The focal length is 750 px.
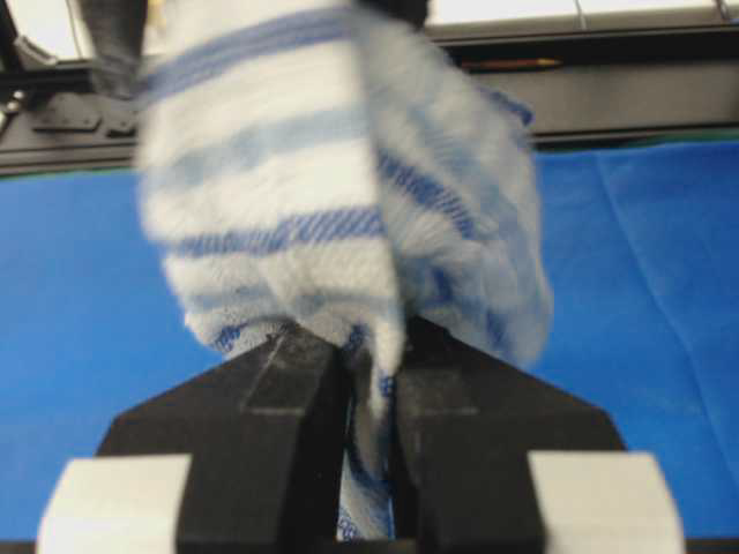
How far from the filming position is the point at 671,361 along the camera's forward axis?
1.410 ft

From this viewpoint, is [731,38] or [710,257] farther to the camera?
[731,38]

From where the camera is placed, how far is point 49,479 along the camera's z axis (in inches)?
15.29

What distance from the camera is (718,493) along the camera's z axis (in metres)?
0.37

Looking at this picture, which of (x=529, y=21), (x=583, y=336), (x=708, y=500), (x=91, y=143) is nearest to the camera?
(x=708, y=500)

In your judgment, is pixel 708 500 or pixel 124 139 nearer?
pixel 708 500

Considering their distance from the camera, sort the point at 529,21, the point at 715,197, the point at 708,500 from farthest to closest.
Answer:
the point at 529,21 > the point at 715,197 > the point at 708,500

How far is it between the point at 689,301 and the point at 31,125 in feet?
1.78

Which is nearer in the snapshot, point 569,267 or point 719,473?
point 719,473

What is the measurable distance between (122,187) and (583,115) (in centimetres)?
37.7

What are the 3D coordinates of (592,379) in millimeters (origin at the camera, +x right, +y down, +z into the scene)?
(128, 51, 423)

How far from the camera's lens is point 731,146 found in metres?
0.57

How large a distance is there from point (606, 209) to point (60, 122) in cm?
45.8

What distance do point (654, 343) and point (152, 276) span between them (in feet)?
1.04

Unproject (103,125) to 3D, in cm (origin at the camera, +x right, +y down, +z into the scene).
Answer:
(-22.4, -14.0, 64.1)

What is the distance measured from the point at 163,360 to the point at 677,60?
542 mm

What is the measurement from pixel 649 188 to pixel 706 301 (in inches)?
4.56

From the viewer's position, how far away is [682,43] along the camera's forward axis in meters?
0.70

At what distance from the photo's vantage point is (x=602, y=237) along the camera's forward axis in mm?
509

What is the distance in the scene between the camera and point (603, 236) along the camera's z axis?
0.51 m

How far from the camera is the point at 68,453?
1.309ft

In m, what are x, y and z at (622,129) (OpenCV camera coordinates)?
(0.204, -0.126, 0.595)

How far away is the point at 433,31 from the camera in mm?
774
